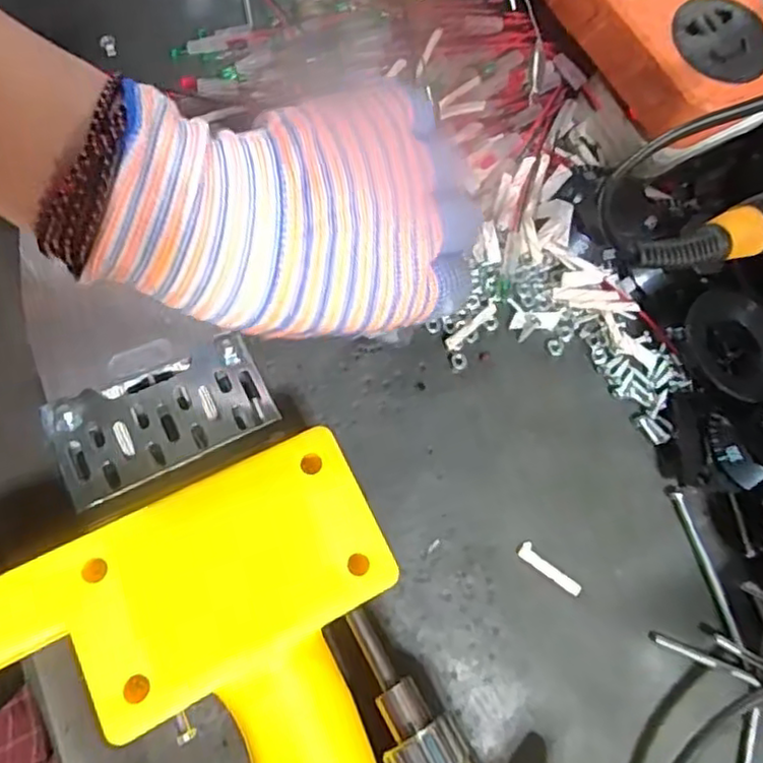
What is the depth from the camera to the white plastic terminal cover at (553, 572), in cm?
27.1
